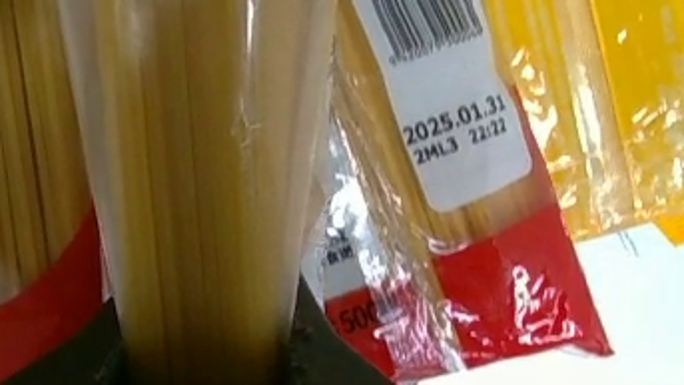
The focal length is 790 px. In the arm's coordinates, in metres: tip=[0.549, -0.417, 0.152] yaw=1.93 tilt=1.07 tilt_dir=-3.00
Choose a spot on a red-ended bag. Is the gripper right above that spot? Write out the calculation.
Red-ended bag: pixel (190, 98)
Spot straight below the gripper: (219, 272)
Error right in the picture ~ -0.022 m
Error up in the picture ~ 0.019 m
Picture right, in the arm's axes = (cos(yaw), sin(yaw)) = (cos(1.93), sin(1.93)) = (-0.352, 0.936)
Picture up, in the arm's axes = (-sin(yaw), cos(yaw)) = (-0.936, -0.352)
Move = error right * picture right + error up * picture up = -0.022 * (-0.352, 0.936) + 0.019 * (-0.936, -0.352) = (-0.010, -0.027) m
New position = tip + move = (0.549, -0.417) + (-0.010, -0.027) = (0.539, -0.444) m
Length of the move = sqrt((-0.010)**2 + (-0.027)**2) = 0.029 m
Lined up (within 0.02 m)? 0.029 >= 0.02, so no
